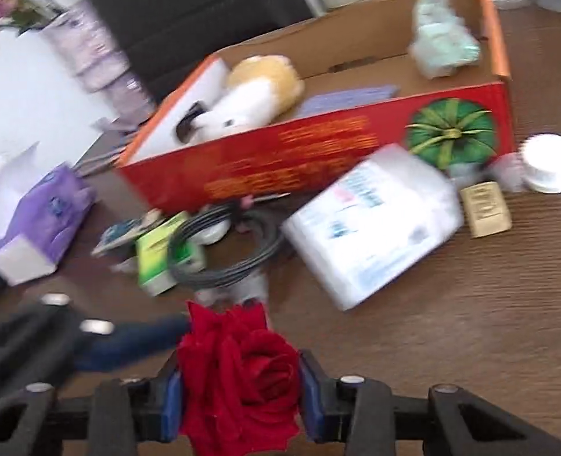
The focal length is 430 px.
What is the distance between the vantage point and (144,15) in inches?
20.65

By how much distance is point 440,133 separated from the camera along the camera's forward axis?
24.2 cm

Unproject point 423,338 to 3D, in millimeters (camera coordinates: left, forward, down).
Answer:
(-73, 204, 54)

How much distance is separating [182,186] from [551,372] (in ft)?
0.991

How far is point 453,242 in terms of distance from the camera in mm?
237

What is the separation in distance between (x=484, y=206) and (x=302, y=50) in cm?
31.2

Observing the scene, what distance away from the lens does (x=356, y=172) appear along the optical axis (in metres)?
0.250

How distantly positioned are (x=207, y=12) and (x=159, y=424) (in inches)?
20.50

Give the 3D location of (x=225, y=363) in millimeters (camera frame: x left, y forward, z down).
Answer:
(15, 116, 38)

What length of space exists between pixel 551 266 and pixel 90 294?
0.377 metres

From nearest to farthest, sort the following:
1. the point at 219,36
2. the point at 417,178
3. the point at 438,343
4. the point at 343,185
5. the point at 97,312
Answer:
the point at 438,343 → the point at 417,178 → the point at 343,185 → the point at 97,312 → the point at 219,36

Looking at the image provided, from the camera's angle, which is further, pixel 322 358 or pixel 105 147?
pixel 105 147

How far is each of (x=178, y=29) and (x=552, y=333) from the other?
0.544 metres

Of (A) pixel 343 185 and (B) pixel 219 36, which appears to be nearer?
(A) pixel 343 185

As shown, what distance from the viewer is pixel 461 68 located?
0.351 metres

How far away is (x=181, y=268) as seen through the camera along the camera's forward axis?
28.9cm

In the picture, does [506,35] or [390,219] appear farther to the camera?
[506,35]

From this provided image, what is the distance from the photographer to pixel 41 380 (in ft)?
0.467

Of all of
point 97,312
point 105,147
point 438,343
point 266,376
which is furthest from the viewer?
point 105,147

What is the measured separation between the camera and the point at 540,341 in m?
0.171

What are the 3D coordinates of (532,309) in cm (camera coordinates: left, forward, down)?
(-12.5, 18.4, 3.7)

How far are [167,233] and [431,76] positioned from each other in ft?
0.885

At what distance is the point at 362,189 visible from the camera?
0.236m
